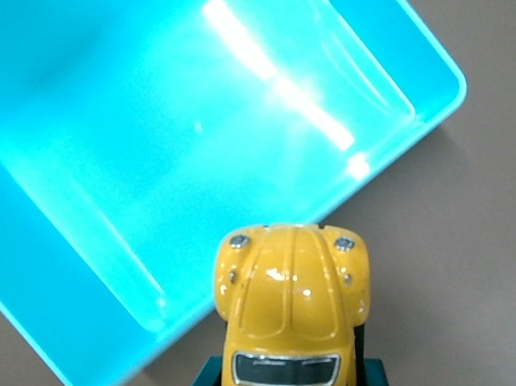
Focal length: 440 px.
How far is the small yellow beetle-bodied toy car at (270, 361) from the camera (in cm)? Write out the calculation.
Physical size ~ 3.9 cm
Edges: (222, 361), (355, 361)
Size in pixels = 355 - 222 = 133 px
Distance from the camera = focal length * physical size / size in pixels = 440 * 3.9 / 133 = 12.9 cm
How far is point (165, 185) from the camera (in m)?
0.375
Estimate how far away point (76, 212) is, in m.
0.378
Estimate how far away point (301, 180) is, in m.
0.370
